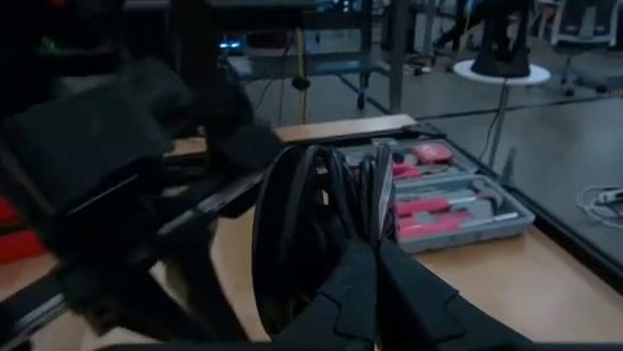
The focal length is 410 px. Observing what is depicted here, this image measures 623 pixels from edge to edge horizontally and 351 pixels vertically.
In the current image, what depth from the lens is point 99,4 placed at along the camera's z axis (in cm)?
21.9

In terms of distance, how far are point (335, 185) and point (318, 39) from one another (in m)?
3.742

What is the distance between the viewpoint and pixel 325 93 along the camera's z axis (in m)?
3.427

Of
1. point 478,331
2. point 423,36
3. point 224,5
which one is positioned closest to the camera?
point 478,331

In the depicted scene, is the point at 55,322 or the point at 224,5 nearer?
the point at 55,322

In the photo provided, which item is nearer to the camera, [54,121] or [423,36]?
[54,121]

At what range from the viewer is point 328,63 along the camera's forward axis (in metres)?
3.081

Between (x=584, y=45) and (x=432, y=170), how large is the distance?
3779 mm

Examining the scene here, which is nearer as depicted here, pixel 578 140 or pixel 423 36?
pixel 578 140

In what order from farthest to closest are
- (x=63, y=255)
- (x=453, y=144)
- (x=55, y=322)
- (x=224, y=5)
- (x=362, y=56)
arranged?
(x=362, y=56) > (x=224, y=5) > (x=453, y=144) > (x=55, y=322) > (x=63, y=255)

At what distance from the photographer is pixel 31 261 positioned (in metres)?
0.468

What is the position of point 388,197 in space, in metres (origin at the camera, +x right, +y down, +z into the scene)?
(0.024, 0.007, 0.124)

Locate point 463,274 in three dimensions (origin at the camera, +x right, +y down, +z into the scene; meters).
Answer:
(0.165, 0.107, 0.427)

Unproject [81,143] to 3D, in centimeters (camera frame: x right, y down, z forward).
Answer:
(-8.0, -1.1, 14.7)

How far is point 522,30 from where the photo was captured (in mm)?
1612

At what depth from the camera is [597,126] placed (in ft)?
9.235

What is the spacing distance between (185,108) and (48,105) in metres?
0.046

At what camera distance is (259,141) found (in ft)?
0.749

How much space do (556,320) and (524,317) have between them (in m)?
0.029

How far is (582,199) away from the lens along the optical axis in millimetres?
1975

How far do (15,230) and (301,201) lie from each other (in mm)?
457

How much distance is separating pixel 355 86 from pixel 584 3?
209.1cm

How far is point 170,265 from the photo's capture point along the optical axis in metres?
0.197
